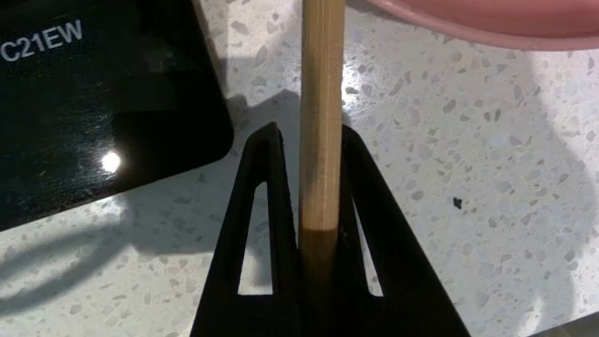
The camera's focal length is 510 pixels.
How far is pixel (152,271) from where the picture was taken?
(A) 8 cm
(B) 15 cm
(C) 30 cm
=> (B) 15 cm
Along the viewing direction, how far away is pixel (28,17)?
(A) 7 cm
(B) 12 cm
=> (B) 12 cm
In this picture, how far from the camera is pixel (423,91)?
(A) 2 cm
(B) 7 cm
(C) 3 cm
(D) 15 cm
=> (D) 15 cm
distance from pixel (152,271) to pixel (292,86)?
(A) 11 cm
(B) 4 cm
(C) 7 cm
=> (C) 7 cm
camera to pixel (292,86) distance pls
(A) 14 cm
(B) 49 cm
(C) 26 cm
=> (A) 14 cm
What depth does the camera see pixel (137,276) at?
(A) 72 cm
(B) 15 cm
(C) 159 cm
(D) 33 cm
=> (B) 15 cm
